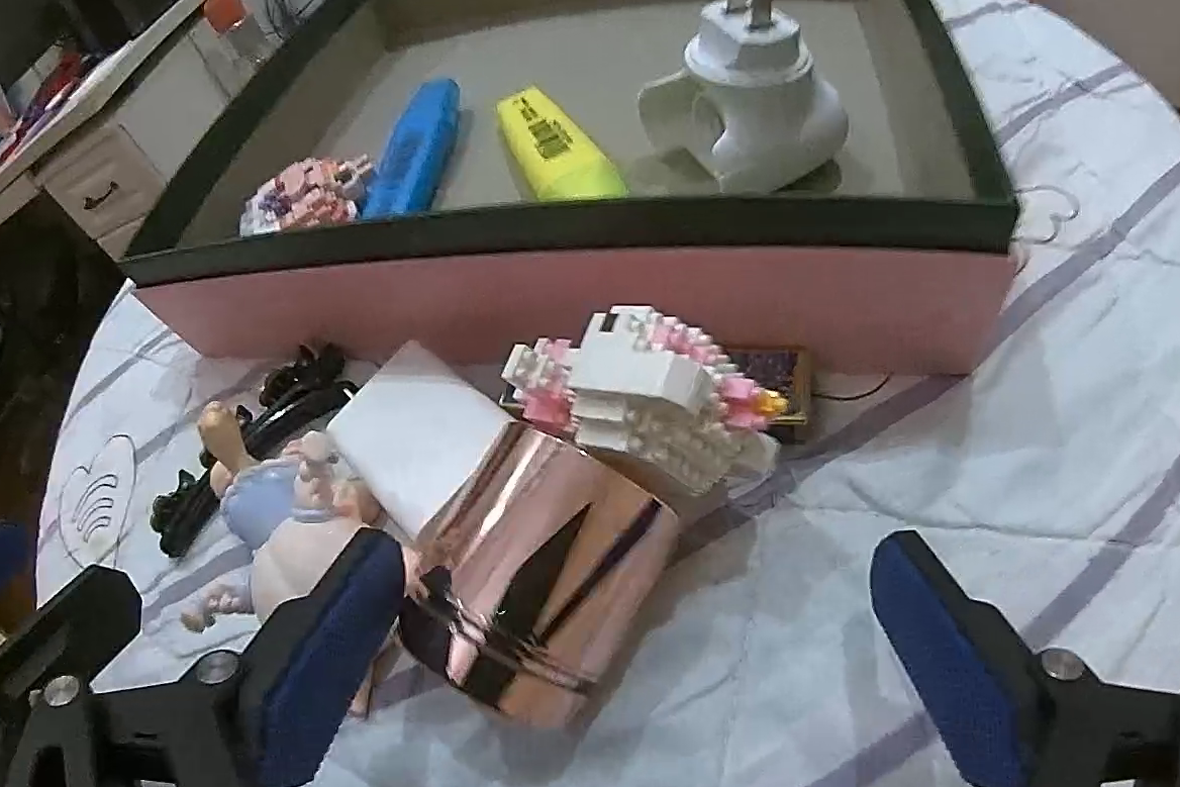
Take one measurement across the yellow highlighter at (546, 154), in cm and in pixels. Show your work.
True size ≈ 2.7 cm
Edges: (517, 170), (586, 135)
Apparent size = √((586 - 517)² + (170 - 135)²) = 77 px
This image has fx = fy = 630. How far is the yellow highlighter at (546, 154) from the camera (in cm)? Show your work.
Depth = focal length · true size / apparent size = 630 · 2.7 / 77 = 22.1 cm
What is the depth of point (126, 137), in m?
0.693
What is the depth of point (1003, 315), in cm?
15.6
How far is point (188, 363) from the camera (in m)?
0.214
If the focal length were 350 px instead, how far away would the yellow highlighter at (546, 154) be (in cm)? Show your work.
Depth = focal length · true size / apparent size = 350 · 2.7 / 77 = 12.3 cm
